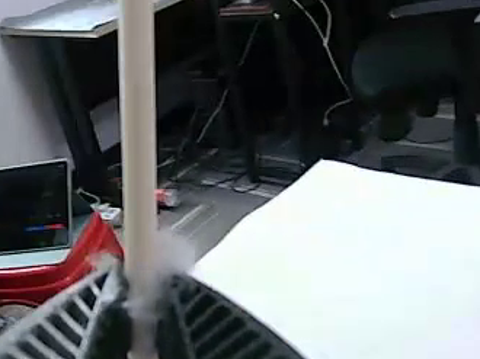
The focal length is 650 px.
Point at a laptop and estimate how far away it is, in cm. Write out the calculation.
Position in the image: (21, 204)
Endpoints: (16, 167), (27, 267)
Span in the image = sqrt((27 - 16)**2 + (267 - 167)**2) = 101 px
Real span ~ 22.3 cm
Distance = focal length * real span / span in the image = 650 * 22.3 / 101 = 143.5 cm
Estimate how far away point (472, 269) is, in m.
0.564
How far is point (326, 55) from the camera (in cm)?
230.8
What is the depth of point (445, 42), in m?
1.715
